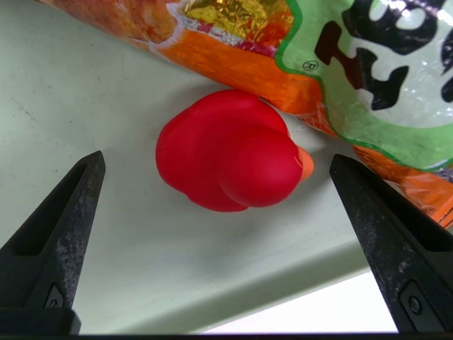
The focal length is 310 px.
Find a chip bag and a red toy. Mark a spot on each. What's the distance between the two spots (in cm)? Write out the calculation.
Chip bag: at (363, 75), depth ≈ 7.0 cm
Red toy: at (229, 150), depth ≈ 9.6 cm
Gap across the image ≈ 3.2 cm
Depth gap = 9.6 - 7.0 = 2.6 cm
Total distance = sqrt(gap across the image^2 + depth gap^2) = sqrt(3.2^2 + 2.6^2) = 4.1 cm
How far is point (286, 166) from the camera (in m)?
0.090
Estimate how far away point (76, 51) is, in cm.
11.8
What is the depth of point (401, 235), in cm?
7.9
